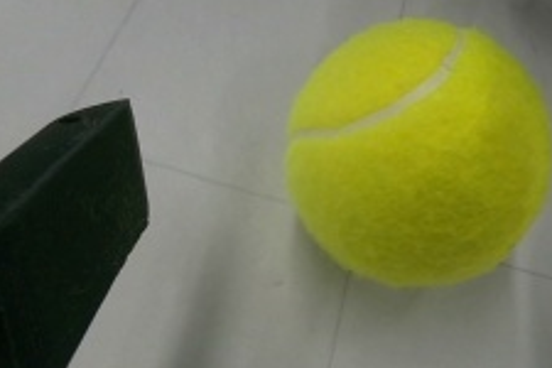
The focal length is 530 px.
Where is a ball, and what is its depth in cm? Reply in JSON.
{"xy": [420, 148], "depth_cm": 10.9}
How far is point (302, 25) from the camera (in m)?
0.199
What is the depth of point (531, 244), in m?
0.173
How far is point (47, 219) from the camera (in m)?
0.066
